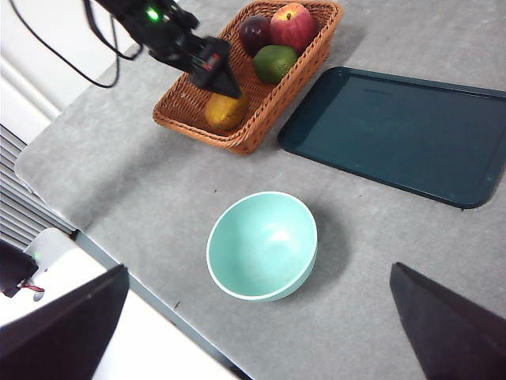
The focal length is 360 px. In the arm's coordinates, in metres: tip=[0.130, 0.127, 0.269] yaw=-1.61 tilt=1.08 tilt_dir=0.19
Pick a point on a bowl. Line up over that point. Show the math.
Bowl: pixel (262, 246)
Going straight down, the gripper lands: below the image
Gap right in the image: about -0.092 m
Gap up in the image: about 0.152 m
Image right, in the arm's axes = (cos(yaw), sin(yaw)) = (cos(-1.61), sin(-1.61)) = (-0.039, -0.999)
Image up, in the arm's axes = (-sin(yaw), cos(yaw)) = (0.999, -0.039)
Move = gap right * image right + gap up * image up = -0.092 * (-0.039, -0.999) + 0.152 * (0.999, -0.039) = (0.155, 0.086) m
Goal = tip + move = (0.130, 0.127) + (0.155, 0.086) = (0.285, 0.213) m
Distance to move = sqrt(0.155^2 + 0.086^2) = 0.177 m
Lined up already (within 0.02 m)? 0.177 >= 0.02, so no
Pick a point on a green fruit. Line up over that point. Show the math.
Green fruit: pixel (276, 62)
Going straight down, the gripper lands: below the image
Gap right in the image: about -0.046 m
Gap up in the image: about 0.407 m
Image right, in the arm's axes = (cos(yaw), sin(yaw)) = (cos(-1.61), sin(-1.61)) = (-0.039, -0.999)
Image up, in the arm's axes = (-sin(yaw), cos(yaw)) = (0.999, -0.039)
Move = gap right * image right + gap up * image up = -0.046 * (-0.039, -0.999) + 0.407 * (0.999, -0.039) = (0.408, 0.030) m
Goal = tip + move = (0.130, 0.127) + (0.408, 0.030) = (0.538, 0.157) m
Distance to move = sqrt(0.408^2 + 0.030^2) = 0.409 m
Lined up already (within 0.02 m)? 0.409 >= 0.02, so no
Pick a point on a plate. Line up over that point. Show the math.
Plate: pixel (395, 134)
Going straight down, the gripper lands: below the image
Gap right in the image: about 0.083 m
Gap up in the image: about 0.272 m
Image right, in the arm's axes = (cos(yaw), sin(yaw)) = (cos(-1.61), sin(-1.61)) = (-0.039, -0.999)
Image up, in the arm's axes = (-sin(yaw), cos(yaw)) = (0.999, -0.039)
Move = gap right * image right + gap up * image up = 0.083 * (-0.039, -0.999) + 0.272 * (0.999, -0.039) = (0.268, -0.094) m
Goal = tip + move = (0.130, 0.127) + (0.268, -0.094) = (0.398, 0.033) m
Distance to move = sqrt(0.268^2 + (-0.094)^2) = 0.284 m
Lined up already (within 0.02 m)? 0.284 >= 0.02, so no
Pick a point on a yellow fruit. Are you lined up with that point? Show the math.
Yellow fruit: pixel (225, 111)
Going straight down, the gripper lands: below the image
Gap right in the image: about -0.128 m
Gap up in the image: about 0.348 m
Image right, in the arm's axes = (cos(yaw), sin(yaw)) = (cos(-1.61), sin(-1.61)) = (-0.039, -0.999)
Image up, in the arm's axes = (-sin(yaw), cos(yaw)) = (0.999, -0.039)
Move = gap right * image right + gap up * image up = -0.128 * (-0.039, -0.999) + 0.348 * (0.999, -0.039) = (0.353, 0.114) m
Goal = tip + move = (0.130, 0.127) + (0.353, 0.114) = (0.483, 0.241) m
Distance to move = sqrt(0.353^2 + 0.114^2) = 0.371 m
Lined up (within 0.02 m)? 0.371 >= 0.02, so no
